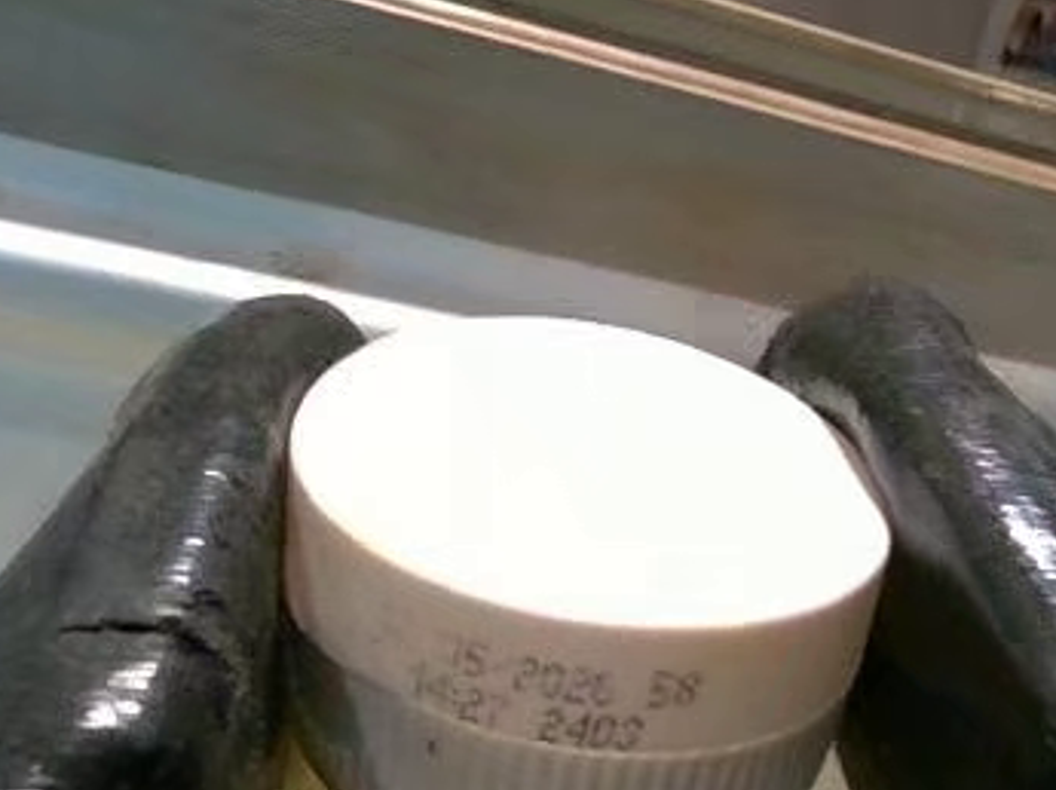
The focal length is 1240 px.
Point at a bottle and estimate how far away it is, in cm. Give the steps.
Position in the image: (589, 552)
Endpoints: (292, 668), (838, 711)
Span in pixels = sqrt((838 - 292)**2 + (711 - 668)**2) = 548 px
Physical span ~ 3.0 cm
Distance = focal length * physical span / span in pixels = 1240 * 3.0 / 548 = 6.8 cm
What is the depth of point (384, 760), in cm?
6.6
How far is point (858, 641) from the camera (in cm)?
6.8
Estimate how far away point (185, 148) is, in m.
0.146
